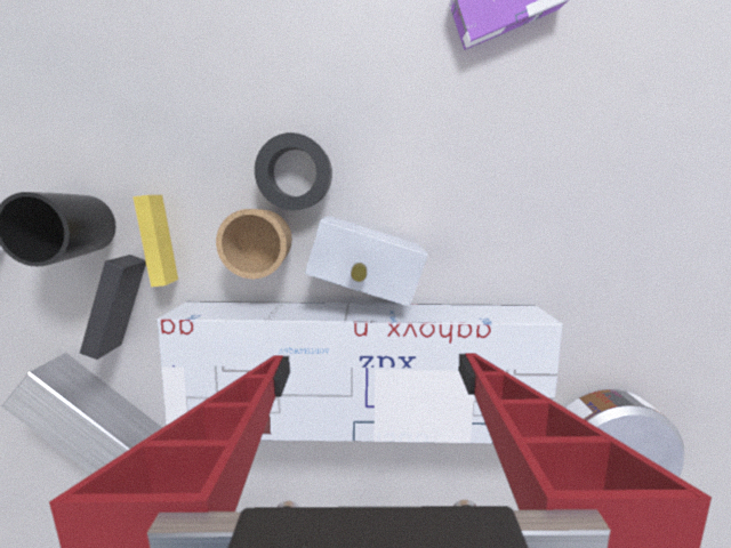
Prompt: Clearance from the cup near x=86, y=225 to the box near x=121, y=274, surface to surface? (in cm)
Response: 1.4

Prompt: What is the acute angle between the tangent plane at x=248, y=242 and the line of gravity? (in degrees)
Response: 90

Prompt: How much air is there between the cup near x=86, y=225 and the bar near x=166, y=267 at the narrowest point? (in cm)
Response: 2.6

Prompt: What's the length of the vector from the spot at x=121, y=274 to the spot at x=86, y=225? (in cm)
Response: 3.7

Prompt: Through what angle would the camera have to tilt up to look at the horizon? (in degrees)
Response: 79

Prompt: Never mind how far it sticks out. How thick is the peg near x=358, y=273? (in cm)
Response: 1.0

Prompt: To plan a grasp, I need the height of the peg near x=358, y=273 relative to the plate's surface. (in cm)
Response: 1.1

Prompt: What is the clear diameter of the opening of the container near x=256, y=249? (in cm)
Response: 3.8

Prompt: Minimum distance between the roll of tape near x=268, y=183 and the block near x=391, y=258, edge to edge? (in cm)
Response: 1.2

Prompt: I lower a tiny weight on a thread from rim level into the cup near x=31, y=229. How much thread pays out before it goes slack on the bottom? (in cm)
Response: 4.6

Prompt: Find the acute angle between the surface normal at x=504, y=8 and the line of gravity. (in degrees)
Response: 0

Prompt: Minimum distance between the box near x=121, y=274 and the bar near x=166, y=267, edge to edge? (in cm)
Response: 1.0

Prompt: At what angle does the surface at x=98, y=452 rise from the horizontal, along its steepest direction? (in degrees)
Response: 0

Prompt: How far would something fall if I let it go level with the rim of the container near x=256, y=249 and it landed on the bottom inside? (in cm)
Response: 3.0

